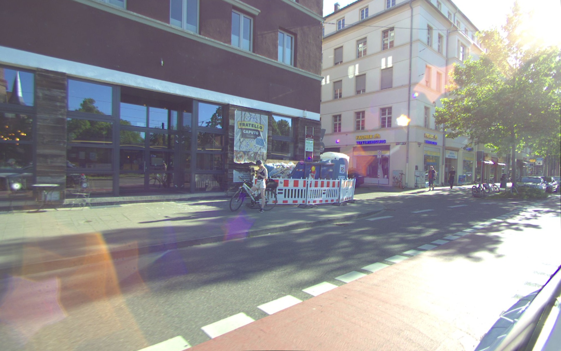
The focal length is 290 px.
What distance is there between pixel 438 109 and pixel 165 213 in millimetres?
22053

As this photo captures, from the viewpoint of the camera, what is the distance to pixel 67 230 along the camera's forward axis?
622cm

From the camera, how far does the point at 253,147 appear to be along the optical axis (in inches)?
516

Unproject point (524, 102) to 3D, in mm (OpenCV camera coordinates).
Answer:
(14613, -3977, 17135)

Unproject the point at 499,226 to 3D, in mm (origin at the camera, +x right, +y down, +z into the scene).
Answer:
(6304, 1467, 8205)

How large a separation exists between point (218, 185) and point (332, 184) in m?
5.81

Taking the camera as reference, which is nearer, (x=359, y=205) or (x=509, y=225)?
(x=509, y=225)

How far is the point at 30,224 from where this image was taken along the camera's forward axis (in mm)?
6567

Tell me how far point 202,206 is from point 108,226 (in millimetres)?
3399

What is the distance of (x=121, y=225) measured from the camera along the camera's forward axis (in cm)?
683

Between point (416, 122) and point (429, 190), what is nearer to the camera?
point (429, 190)

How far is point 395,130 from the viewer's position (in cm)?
2521

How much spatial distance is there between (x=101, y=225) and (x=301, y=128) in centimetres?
1046

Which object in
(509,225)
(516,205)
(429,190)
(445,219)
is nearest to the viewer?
(509,225)

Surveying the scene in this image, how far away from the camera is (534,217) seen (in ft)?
31.9

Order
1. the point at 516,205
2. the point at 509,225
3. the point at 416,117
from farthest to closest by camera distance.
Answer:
the point at 416,117
the point at 516,205
the point at 509,225

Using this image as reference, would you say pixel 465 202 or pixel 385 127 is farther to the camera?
pixel 385 127

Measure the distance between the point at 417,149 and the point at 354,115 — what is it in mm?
6977

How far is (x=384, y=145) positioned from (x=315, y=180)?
17037mm

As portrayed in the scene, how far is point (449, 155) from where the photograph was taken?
1112 inches

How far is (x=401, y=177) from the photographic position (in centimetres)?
2449

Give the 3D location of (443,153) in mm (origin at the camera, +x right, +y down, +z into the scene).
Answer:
(15724, -1684, 27378)

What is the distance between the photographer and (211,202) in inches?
421
